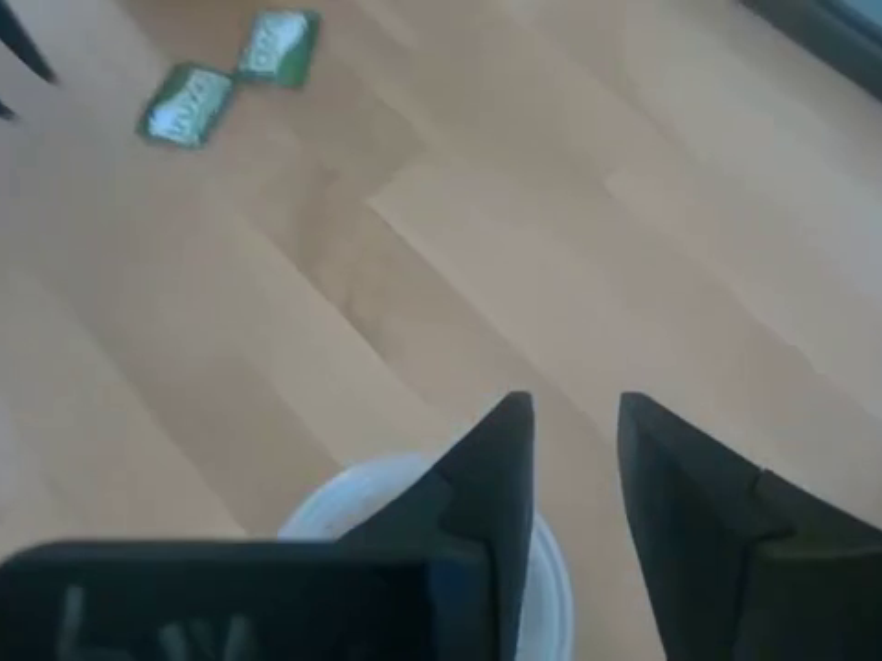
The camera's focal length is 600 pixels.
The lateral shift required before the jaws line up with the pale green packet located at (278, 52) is 5 inches left.
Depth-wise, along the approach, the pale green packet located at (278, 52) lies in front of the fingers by 11 inches.
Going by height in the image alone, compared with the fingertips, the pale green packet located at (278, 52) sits higher.
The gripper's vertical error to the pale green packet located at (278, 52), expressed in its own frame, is 3 inches up.
